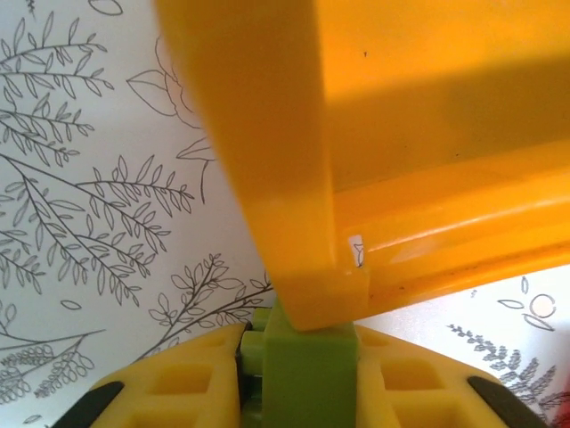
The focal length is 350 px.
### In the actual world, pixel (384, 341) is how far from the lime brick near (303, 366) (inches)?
0.9 in.

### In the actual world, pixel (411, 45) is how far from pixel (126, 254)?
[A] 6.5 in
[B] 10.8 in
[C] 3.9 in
C

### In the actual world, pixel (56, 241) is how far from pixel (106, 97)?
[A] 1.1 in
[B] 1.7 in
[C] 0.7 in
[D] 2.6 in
B

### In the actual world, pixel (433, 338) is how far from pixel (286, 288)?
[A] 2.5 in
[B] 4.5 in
A

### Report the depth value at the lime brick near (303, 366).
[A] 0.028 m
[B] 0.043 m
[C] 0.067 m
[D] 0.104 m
C

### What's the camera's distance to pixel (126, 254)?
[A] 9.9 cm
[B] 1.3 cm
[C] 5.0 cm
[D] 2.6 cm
A

